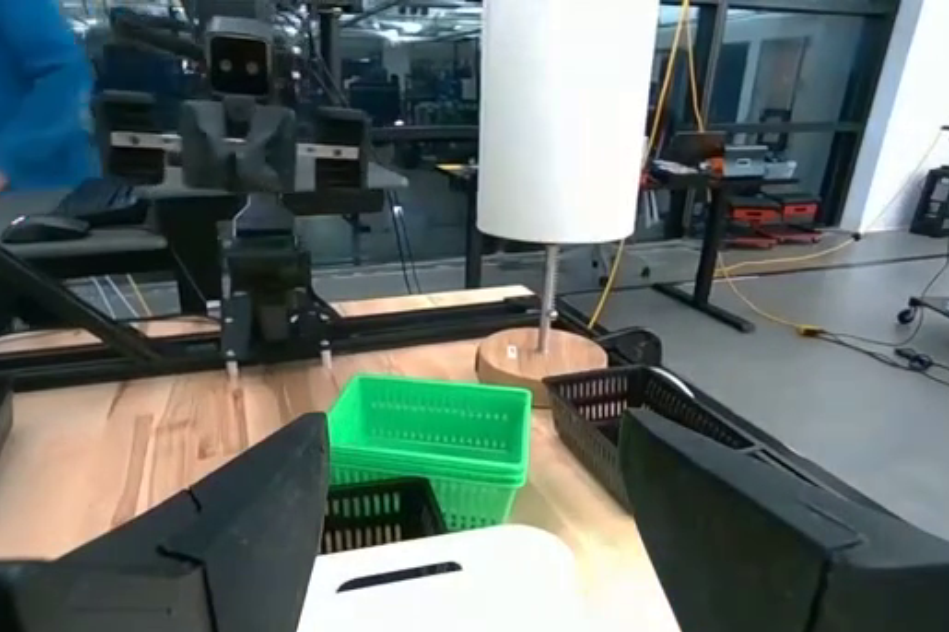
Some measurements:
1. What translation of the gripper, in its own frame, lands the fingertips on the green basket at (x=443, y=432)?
0.5 centimetres to the right, then 20.2 centimetres down, then 35.0 centimetres forward
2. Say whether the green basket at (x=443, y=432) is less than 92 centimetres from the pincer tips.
yes
